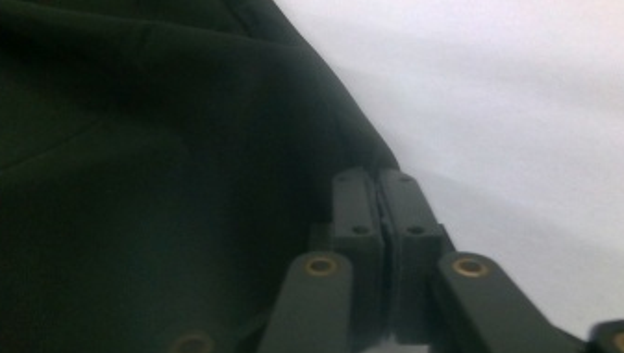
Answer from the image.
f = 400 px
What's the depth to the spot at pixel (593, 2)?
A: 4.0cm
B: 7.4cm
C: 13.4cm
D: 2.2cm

C

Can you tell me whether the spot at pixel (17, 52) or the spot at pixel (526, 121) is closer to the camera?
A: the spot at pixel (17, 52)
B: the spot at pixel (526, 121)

B

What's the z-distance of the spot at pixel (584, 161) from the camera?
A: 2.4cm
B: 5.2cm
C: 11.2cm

C

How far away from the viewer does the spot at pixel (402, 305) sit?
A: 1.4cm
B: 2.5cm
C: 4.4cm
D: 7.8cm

D

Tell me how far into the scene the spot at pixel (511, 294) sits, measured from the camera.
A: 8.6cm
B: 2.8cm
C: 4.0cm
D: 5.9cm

D

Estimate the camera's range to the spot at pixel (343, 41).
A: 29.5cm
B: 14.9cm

B

